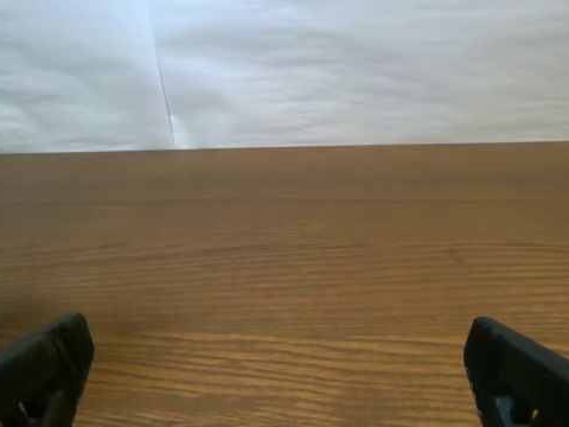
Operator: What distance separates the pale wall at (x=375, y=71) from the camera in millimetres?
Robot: Maybe 561 millimeters.
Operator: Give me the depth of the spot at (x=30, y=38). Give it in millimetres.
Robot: Maybe 566 millimeters.
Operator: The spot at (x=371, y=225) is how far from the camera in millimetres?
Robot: That's 438 millimeters.
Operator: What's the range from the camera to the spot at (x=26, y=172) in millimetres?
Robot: Somewhere near 600 millimeters.
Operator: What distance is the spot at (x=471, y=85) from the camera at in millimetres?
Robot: Somewhere near 565 millimeters.
